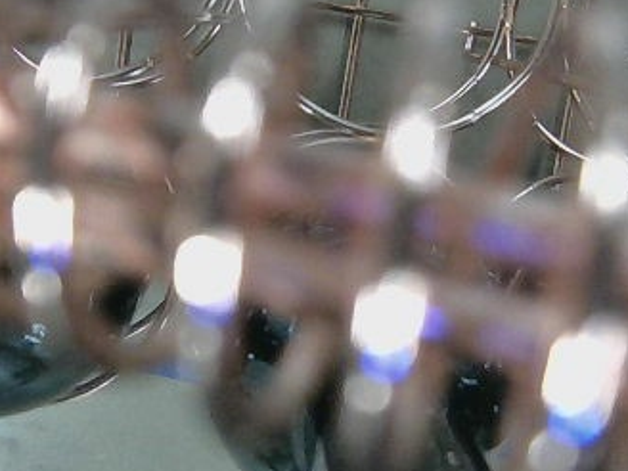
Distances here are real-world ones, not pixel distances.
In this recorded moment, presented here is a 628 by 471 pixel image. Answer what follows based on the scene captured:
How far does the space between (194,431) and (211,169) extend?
0.839 feet

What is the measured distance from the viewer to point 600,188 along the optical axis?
130 mm

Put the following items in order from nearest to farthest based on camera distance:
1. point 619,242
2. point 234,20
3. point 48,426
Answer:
point 619,242
point 234,20
point 48,426

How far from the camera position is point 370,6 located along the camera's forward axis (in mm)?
338

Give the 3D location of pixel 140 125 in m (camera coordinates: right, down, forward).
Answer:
(-0.026, -0.016, 0.132)

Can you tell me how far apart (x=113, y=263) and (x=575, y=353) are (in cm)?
6.6

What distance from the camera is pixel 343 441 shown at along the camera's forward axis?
15.5 centimetres

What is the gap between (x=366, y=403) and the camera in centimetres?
14.2

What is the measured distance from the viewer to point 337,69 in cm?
34.1

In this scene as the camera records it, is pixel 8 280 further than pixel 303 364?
No

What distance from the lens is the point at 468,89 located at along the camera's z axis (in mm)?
334

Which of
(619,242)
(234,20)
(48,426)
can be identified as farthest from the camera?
(48,426)

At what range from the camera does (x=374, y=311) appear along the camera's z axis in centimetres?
11.7

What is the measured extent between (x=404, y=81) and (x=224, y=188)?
0.759 ft

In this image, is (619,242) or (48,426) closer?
(619,242)

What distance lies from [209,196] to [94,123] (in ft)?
0.075

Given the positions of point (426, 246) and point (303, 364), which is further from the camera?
point (303, 364)

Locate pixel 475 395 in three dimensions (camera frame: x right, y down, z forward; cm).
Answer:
(3.5, 3.5, 19.4)

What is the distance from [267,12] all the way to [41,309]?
224 millimetres

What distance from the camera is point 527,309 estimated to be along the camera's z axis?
0.115 m

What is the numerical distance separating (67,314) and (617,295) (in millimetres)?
82

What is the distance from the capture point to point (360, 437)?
5.85 inches

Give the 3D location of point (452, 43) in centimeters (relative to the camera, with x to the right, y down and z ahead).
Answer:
(5.4, -7.5, 34.1)
